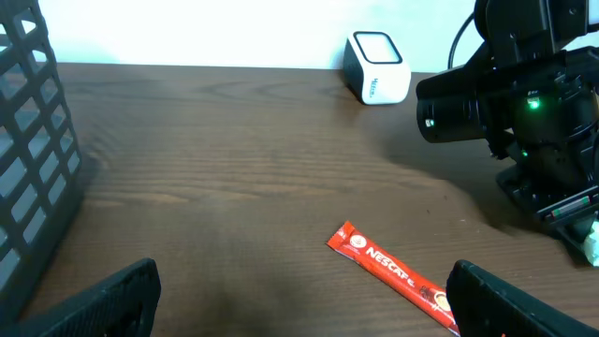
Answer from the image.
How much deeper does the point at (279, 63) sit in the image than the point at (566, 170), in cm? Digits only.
34.6
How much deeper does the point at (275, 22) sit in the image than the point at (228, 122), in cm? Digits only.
11.6
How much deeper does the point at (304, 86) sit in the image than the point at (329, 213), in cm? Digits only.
22.7
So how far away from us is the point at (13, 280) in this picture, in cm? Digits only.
19.4
